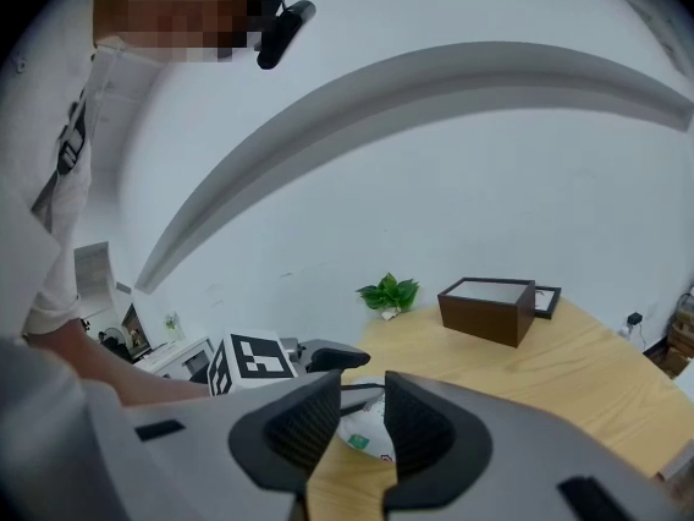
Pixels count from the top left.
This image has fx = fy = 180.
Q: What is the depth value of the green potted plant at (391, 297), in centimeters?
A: Its depth is about 61.3 cm.
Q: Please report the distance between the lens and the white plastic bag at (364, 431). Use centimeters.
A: About 23.1 cm.
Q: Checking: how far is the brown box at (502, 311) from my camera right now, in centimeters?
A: 31.4 cm, roughly.
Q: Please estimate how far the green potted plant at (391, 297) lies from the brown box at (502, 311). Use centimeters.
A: Approximately 35.0 cm.
